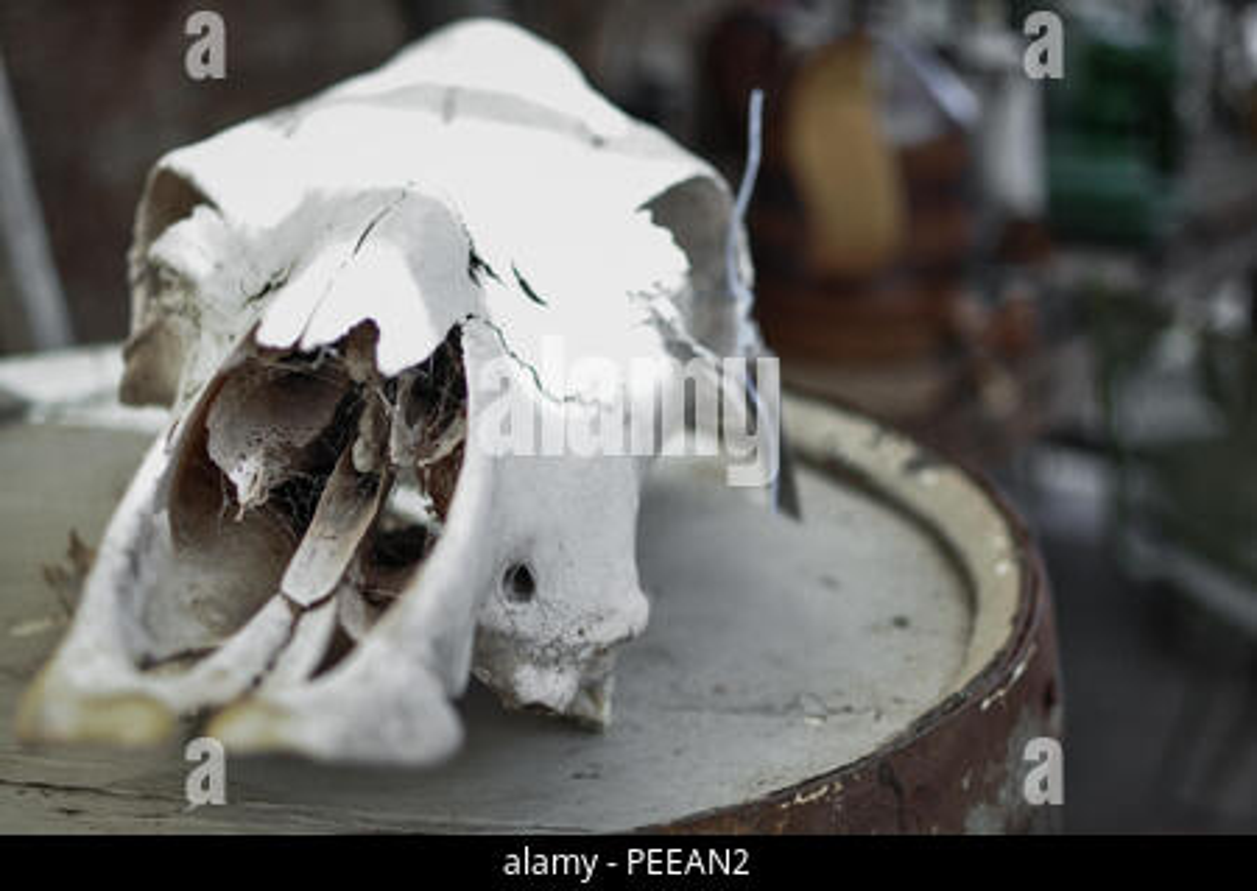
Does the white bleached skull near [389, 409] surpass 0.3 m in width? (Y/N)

N.

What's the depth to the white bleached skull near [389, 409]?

About 0.737 m.

